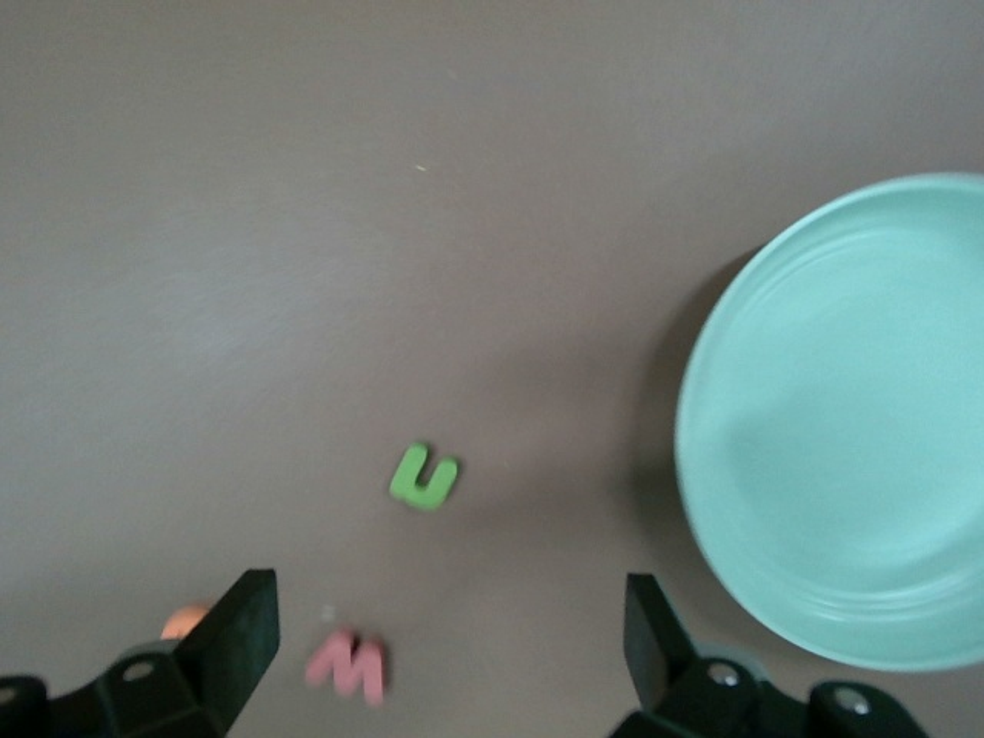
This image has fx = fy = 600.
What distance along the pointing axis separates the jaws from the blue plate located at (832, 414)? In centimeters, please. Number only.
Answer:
9.0
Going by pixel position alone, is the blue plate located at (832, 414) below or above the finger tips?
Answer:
above
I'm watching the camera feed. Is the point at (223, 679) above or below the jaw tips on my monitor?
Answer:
below
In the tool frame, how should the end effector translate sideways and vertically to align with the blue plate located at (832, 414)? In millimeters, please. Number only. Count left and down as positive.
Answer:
(-155, -31)
